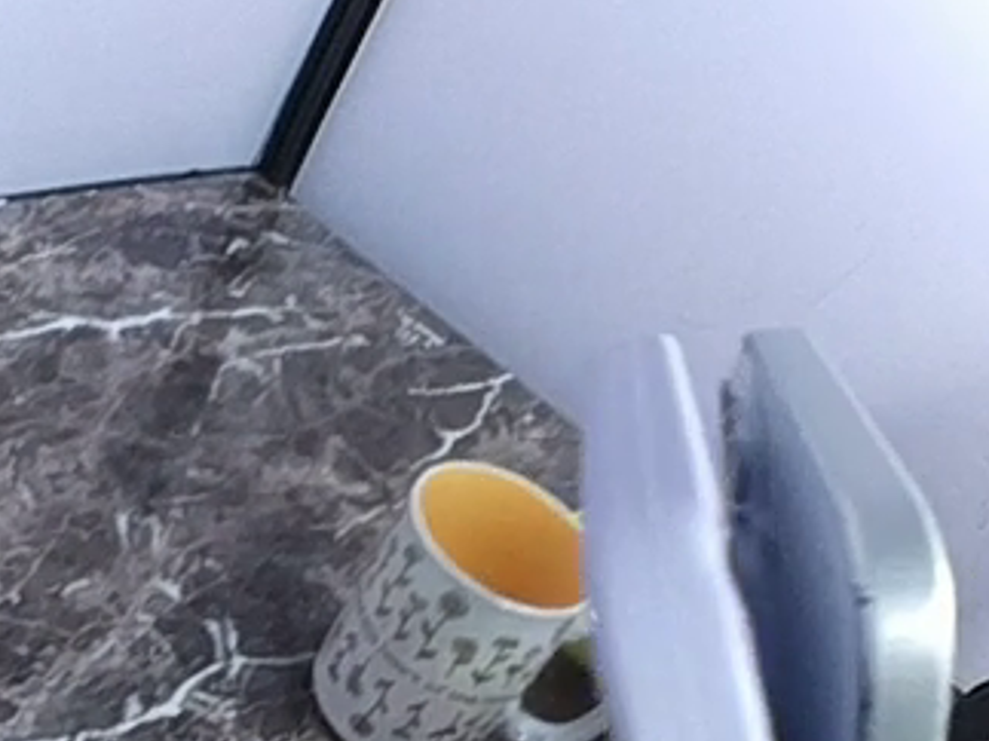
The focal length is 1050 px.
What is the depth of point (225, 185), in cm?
82.3
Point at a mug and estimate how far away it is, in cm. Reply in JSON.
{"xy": [463, 604], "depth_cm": 39.7}
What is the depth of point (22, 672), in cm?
39.9
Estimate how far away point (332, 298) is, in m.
0.76
